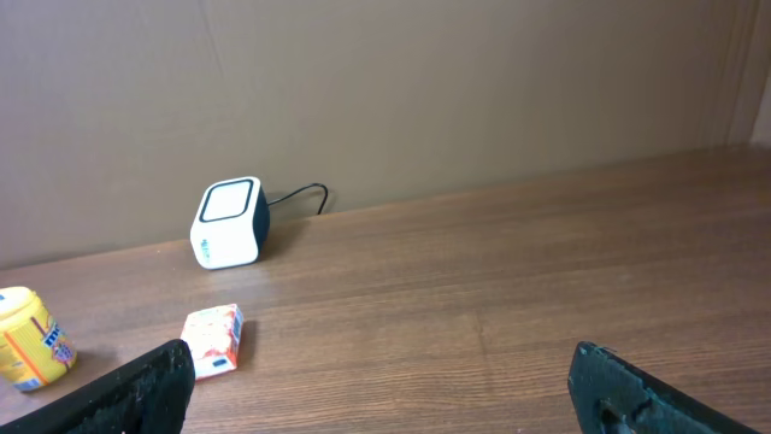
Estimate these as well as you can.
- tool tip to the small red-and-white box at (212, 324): 33.7 centimetres
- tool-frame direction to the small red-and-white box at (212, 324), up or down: down
